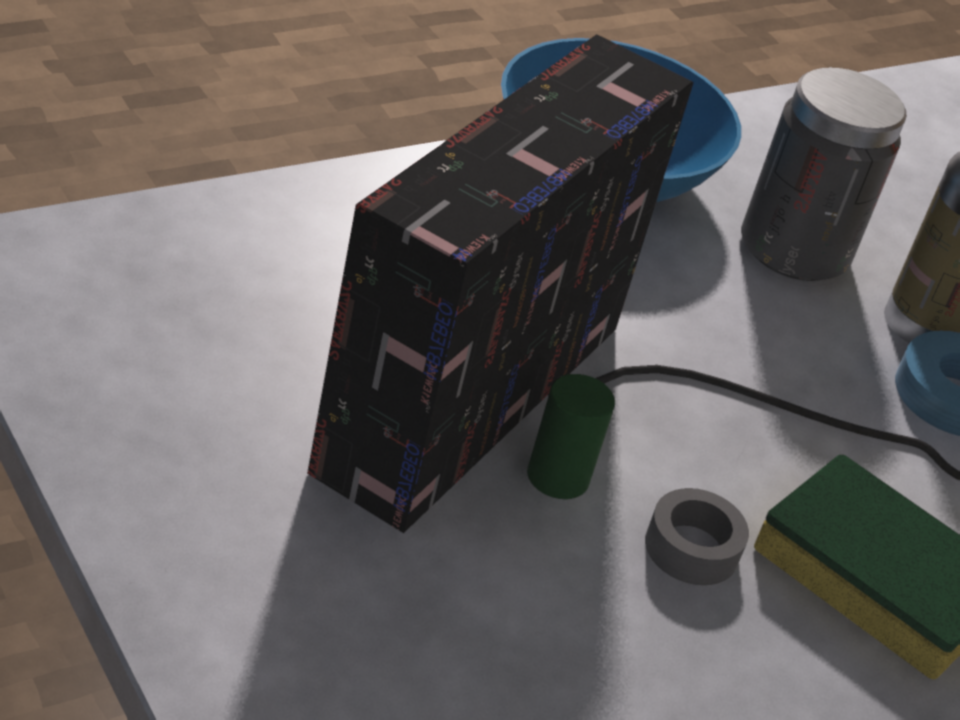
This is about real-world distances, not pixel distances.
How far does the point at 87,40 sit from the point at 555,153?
82.54 inches

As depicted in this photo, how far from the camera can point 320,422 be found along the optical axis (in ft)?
2.849

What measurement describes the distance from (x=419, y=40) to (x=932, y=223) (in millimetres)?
2038

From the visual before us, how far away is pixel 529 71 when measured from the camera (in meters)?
1.151

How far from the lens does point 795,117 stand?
1051 millimetres

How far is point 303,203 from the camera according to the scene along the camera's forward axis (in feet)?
3.485

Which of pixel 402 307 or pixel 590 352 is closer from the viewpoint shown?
pixel 402 307

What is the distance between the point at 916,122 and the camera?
4.175 feet

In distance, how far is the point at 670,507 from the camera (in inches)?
35.35

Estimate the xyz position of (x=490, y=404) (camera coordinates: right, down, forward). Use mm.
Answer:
(5, 22, 892)

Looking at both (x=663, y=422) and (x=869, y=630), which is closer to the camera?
(x=869, y=630)

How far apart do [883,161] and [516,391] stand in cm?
28.2

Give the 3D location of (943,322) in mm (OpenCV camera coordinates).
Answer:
(273, -22, 1056)

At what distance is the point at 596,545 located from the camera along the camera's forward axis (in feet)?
2.936

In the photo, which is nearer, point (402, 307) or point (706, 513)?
point (402, 307)

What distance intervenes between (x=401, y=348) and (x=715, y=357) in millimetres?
274

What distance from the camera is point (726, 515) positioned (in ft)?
2.958
